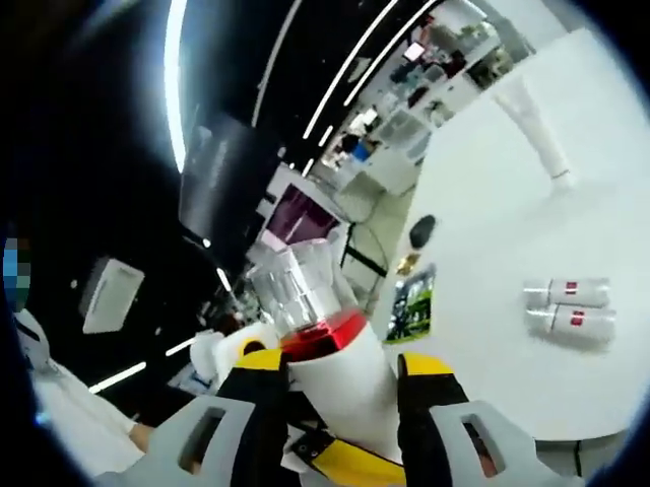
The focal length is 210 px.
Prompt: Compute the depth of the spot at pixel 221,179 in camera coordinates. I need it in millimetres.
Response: 613 millimetres

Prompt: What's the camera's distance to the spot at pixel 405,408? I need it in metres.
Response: 0.060 metres

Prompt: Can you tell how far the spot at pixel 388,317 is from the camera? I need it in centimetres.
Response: 46.1 centimetres

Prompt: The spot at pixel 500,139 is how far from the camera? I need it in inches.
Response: 15.5 inches

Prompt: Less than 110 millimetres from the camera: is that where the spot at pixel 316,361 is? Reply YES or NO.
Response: YES

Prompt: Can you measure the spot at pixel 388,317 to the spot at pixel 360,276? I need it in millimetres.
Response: 1689 millimetres

